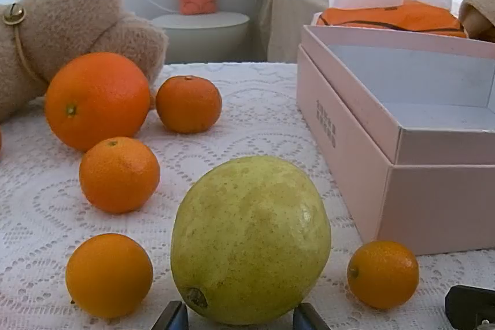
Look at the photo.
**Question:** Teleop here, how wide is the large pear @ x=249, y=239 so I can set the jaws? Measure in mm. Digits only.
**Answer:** 56

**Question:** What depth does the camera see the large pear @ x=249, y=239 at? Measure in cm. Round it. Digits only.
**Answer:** 14

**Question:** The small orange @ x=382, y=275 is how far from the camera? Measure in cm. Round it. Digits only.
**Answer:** 16

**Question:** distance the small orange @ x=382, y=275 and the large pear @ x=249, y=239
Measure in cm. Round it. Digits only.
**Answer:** 6

